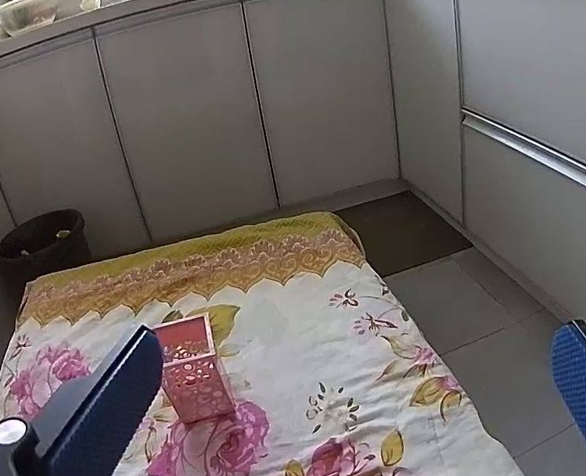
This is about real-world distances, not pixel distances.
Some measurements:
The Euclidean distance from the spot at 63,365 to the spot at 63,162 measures 30.2 inches.
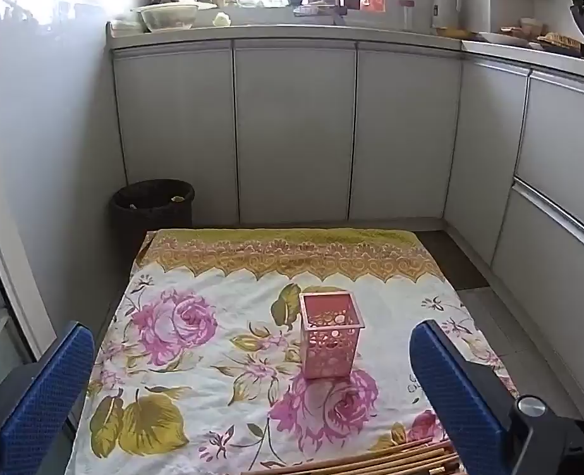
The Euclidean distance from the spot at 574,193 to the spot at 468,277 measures 22.9 inches.
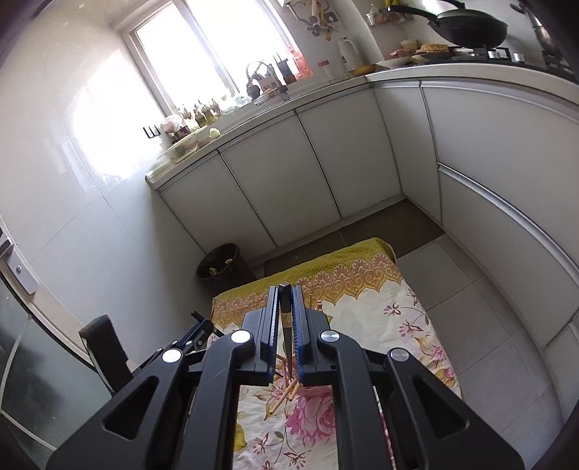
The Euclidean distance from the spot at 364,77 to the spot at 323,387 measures 45.9 inches.
